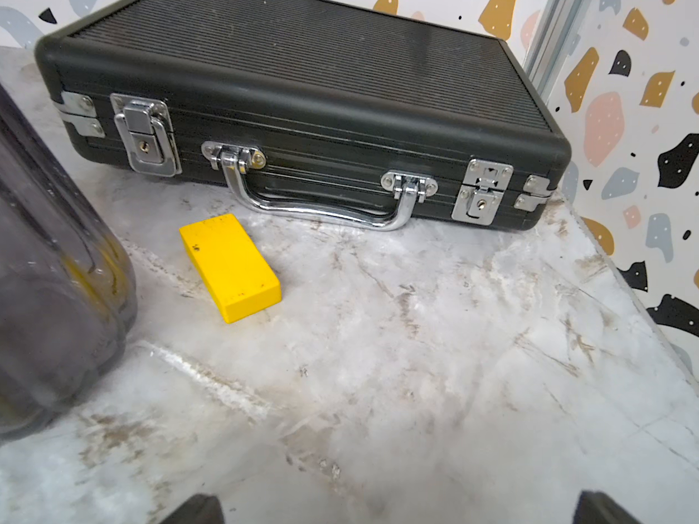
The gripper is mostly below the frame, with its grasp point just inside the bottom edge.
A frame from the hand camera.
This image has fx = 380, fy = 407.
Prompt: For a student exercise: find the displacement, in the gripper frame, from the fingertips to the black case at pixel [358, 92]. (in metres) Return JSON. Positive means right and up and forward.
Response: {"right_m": -0.026, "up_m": 0.090, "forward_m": 0.181}

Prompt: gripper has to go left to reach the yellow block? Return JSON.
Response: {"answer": true}

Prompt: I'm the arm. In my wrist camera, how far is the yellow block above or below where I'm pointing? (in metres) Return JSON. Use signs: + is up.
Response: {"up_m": 0.012}

